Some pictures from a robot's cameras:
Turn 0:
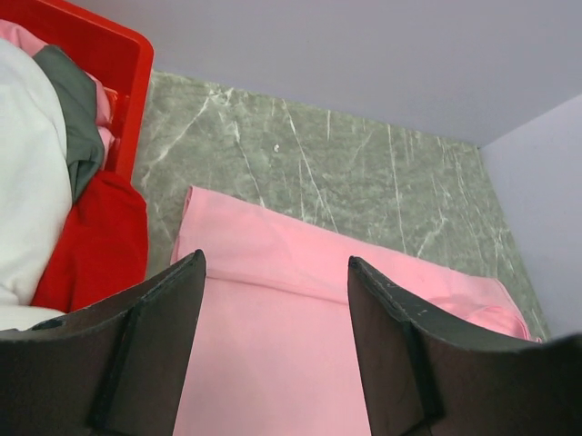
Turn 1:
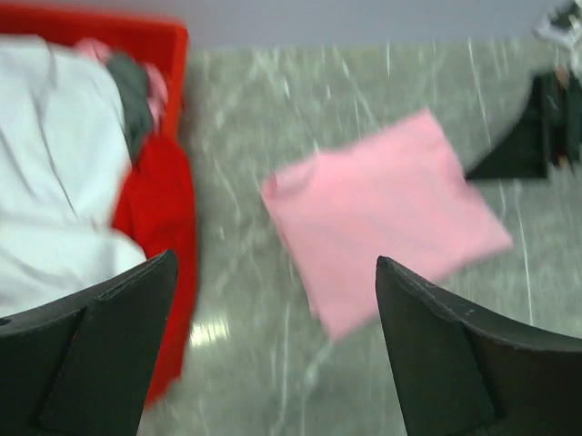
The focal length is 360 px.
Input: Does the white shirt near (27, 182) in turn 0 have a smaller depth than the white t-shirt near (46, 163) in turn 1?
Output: yep
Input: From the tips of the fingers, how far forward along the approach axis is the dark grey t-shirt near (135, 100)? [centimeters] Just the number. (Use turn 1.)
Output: 24.1
